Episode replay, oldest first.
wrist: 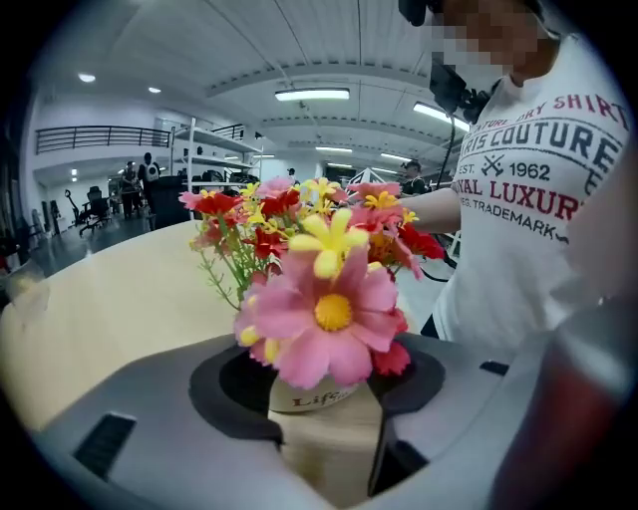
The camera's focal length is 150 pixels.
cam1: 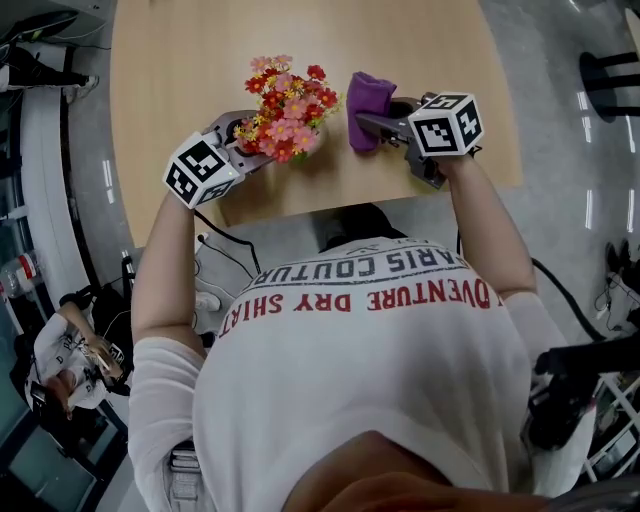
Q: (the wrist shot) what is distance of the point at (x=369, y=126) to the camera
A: 3.16 meters
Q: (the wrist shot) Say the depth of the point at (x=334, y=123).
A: 3.25 meters
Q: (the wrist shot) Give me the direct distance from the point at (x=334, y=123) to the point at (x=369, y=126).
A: 0.93 meters
